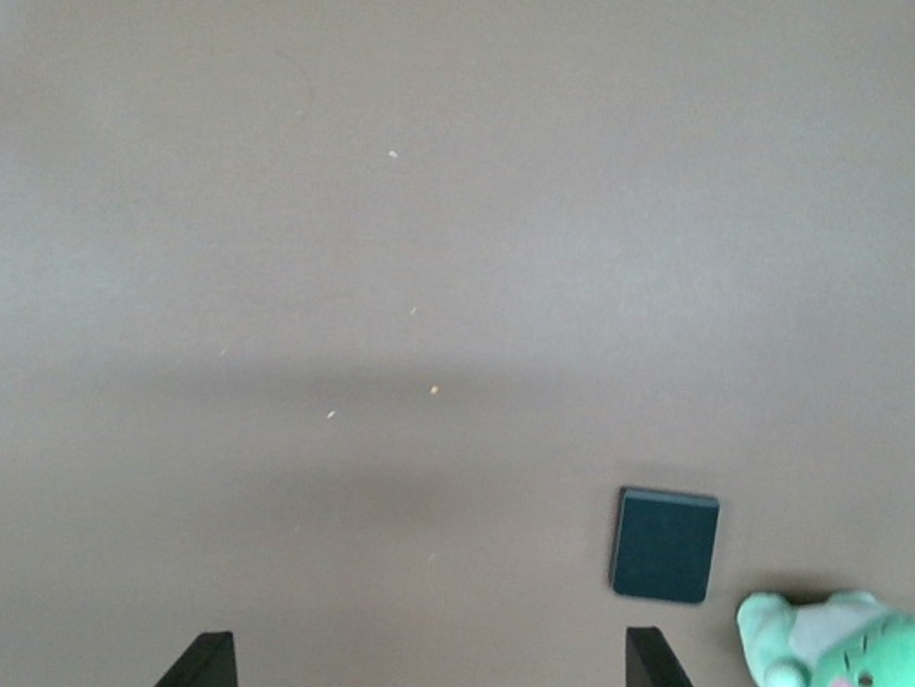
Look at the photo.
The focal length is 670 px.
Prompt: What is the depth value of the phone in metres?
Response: 0.500

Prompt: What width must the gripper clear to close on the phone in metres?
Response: 0.075

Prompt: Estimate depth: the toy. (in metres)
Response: 0.351

